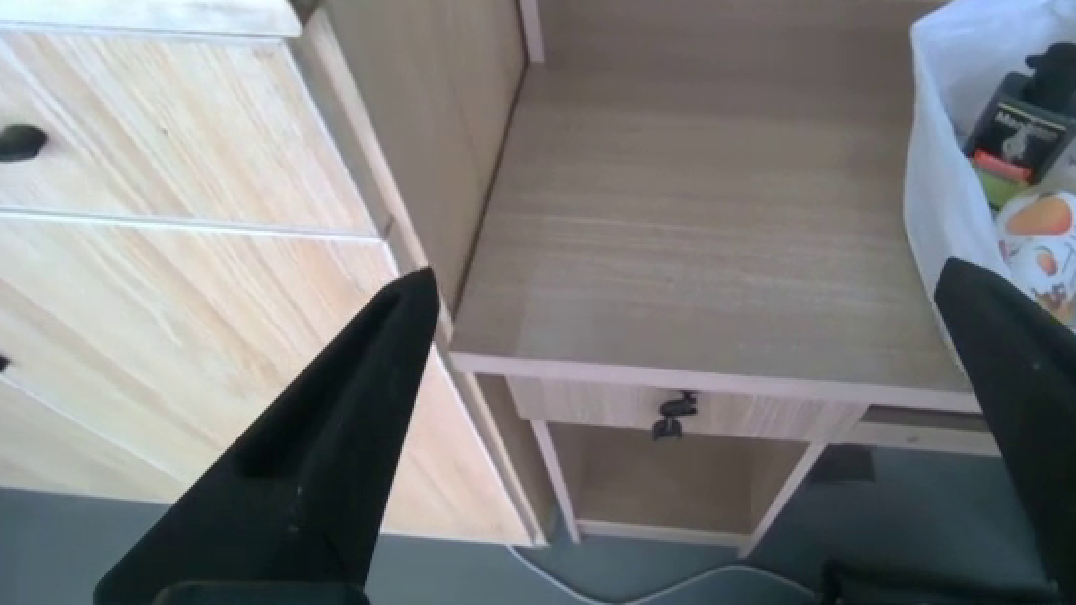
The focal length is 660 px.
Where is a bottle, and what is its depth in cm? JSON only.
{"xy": [1021, 136], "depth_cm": 46.6}
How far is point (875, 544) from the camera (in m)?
1.028
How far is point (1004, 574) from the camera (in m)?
1.005
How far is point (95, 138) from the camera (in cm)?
32.2
